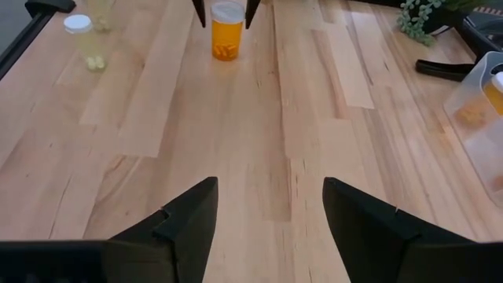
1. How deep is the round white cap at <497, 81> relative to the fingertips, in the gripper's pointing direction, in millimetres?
224 millimetres
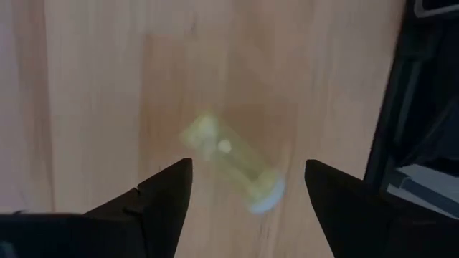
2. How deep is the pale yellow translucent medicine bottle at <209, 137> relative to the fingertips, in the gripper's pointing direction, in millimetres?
39 millimetres
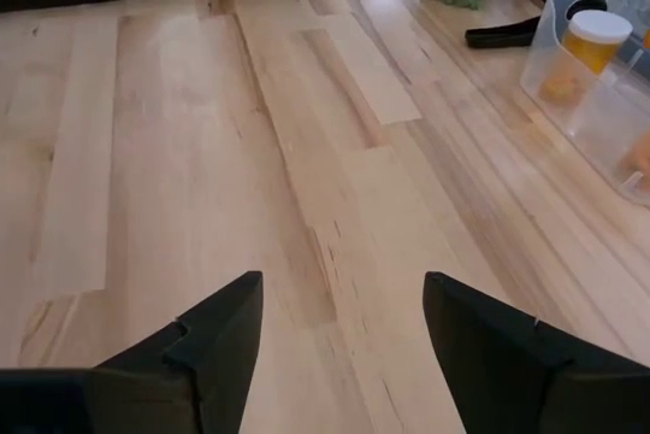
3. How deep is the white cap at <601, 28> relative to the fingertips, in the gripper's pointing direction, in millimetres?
255 millimetres
